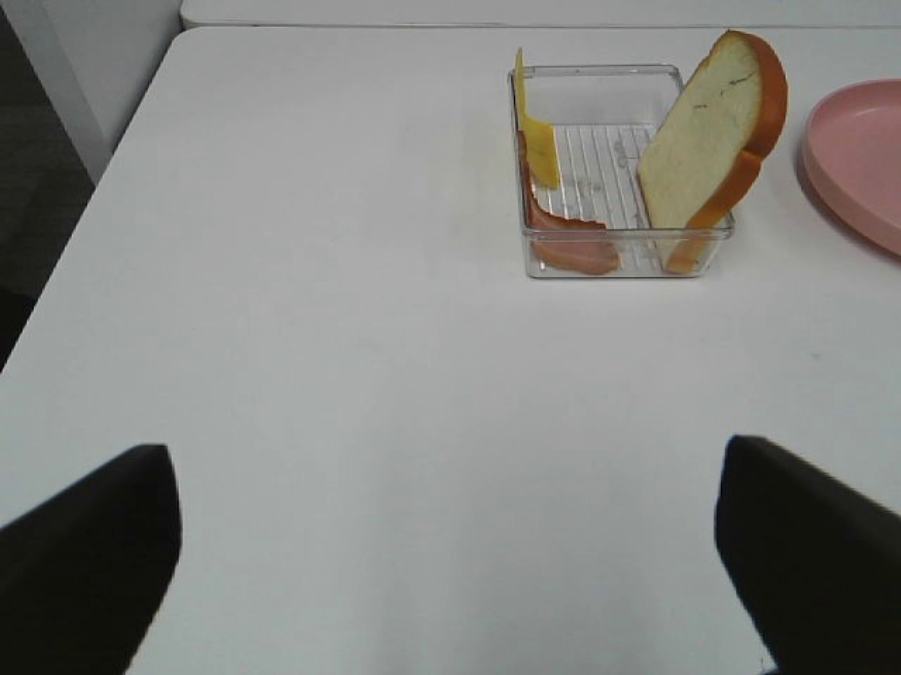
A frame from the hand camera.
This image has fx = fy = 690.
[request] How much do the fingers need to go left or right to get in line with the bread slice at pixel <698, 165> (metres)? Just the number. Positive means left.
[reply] -0.165
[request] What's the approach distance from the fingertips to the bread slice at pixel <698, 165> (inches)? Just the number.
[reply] 13.6
